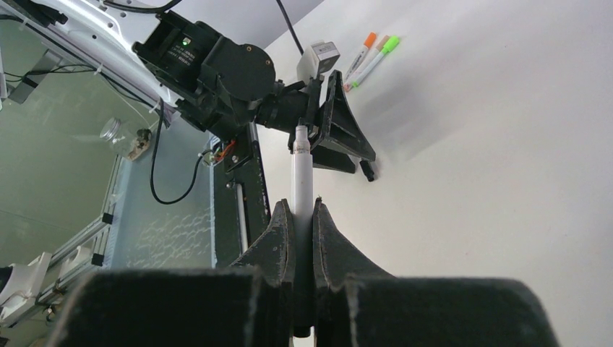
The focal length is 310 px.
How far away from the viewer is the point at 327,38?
653 mm

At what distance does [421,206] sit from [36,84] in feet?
3.139

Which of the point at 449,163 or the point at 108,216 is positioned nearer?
the point at 449,163

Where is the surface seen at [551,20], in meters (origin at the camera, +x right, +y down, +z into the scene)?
(0.303, -0.191, 0.385)

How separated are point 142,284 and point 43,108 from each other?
218.8 cm

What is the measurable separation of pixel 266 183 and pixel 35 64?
680 mm

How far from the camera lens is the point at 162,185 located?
0.762 metres

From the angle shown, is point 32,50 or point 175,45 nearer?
point 175,45

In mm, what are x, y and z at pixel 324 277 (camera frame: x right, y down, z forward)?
(4, 23, 69)

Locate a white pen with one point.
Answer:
(301, 177)

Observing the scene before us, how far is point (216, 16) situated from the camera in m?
0.786

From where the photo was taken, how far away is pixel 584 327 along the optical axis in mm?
248

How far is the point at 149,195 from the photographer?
77.4 centimetres

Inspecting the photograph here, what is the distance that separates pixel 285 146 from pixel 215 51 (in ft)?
0.903

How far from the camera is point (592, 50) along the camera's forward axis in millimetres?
342

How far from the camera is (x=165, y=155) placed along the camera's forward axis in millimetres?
831

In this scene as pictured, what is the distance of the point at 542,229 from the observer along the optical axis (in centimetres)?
29.2
